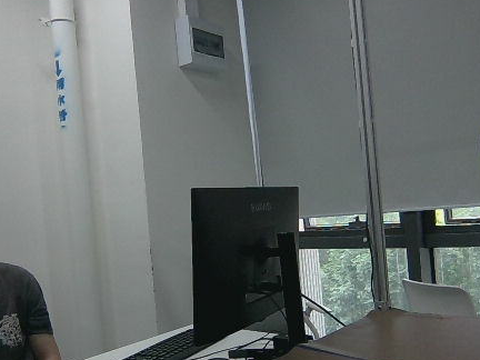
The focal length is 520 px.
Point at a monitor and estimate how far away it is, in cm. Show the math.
Location: (246, 228)
Endpoints: (246, 188), (249, 326)
Span in pixels = sqrt((249 - 246)^2 + (326 - 188)^2) = 138 px
True span: about 31.7 cm
Depth = focal length * true span / span in pixels = 520 * 31.7 / 138 = 119.4 cm
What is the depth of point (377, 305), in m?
1.323
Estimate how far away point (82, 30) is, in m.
2.675
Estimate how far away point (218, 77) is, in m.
2.943
